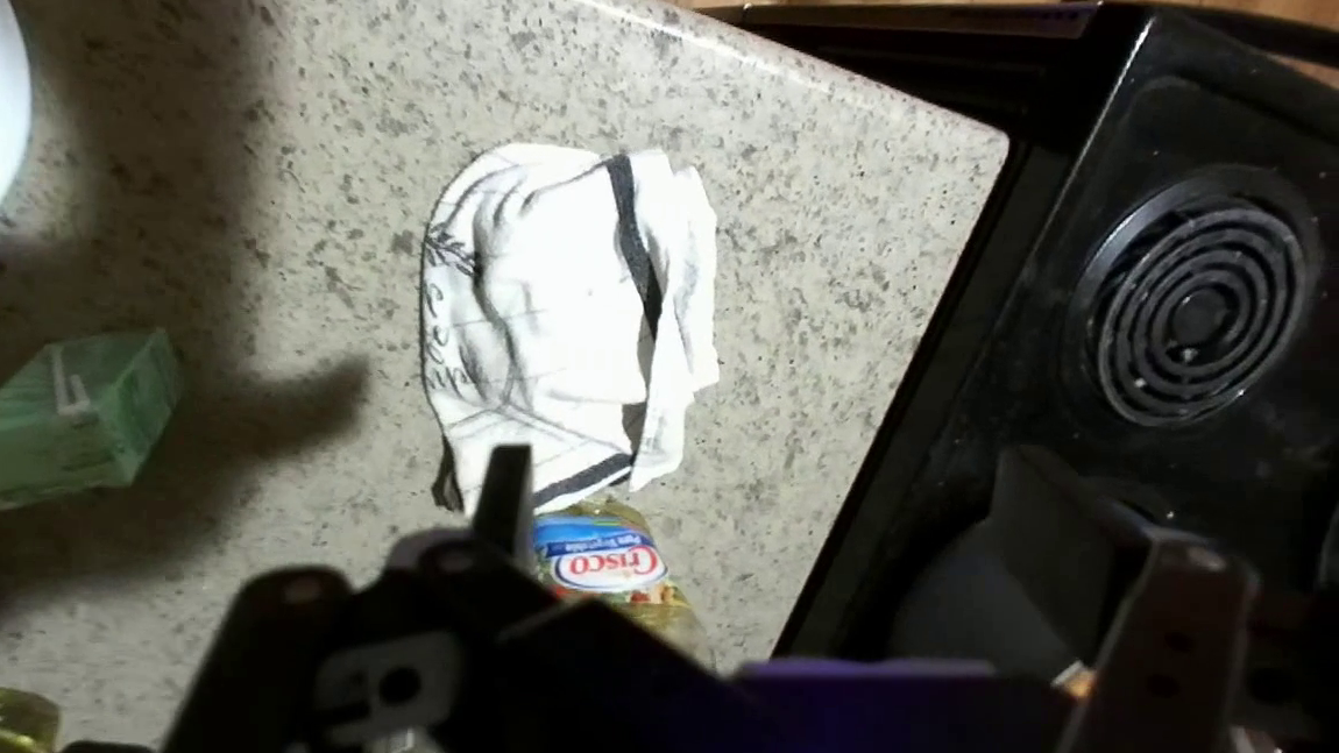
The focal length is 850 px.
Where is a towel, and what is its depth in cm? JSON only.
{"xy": [571, 253], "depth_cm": 45.3}
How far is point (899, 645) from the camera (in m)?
0.556
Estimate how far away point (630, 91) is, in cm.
47.3
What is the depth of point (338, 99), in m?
0.446
